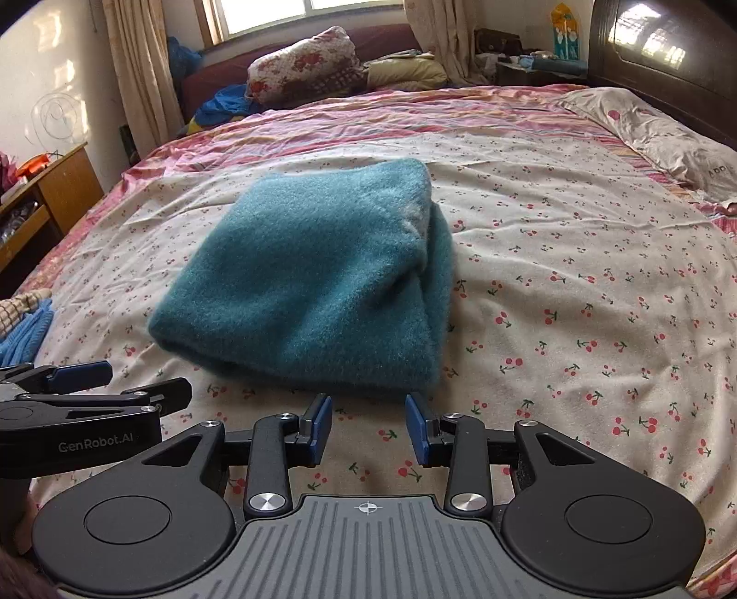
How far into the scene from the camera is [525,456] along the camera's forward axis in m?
0.072

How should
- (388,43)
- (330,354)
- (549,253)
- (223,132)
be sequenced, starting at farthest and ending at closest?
(388,43) → (223,132) → (549,253) → (330,354)

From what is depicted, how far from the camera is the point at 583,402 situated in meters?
0.203

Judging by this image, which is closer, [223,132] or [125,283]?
[125,283]

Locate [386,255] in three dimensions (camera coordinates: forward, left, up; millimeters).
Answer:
(222, -11, 41)

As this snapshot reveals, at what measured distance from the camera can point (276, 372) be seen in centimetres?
21.5

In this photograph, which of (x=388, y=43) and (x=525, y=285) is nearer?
(x=525, y=285)

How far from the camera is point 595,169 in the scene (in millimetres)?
477

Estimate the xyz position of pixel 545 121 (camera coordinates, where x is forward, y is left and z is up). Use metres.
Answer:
(0.657, -0.428, 0.477)

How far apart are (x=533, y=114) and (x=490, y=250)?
0.673 metres

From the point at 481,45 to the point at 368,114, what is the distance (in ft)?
4.836

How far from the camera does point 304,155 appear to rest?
0.621m

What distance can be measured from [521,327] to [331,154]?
50.6cm

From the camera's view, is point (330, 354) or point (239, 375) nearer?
point (330, 354)

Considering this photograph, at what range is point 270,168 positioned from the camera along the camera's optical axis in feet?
1.910

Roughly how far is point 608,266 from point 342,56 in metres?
1.657

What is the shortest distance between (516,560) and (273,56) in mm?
1966

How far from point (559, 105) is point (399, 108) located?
0.484 m

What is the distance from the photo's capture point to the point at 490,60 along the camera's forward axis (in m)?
1.441

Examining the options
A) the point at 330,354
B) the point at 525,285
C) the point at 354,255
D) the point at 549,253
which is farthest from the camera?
the point at 549,253

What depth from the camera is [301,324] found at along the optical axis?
21.7 centimetres

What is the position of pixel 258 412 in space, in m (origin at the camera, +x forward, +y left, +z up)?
(0.241, 0.083, -0.070)

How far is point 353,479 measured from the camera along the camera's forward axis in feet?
0.645
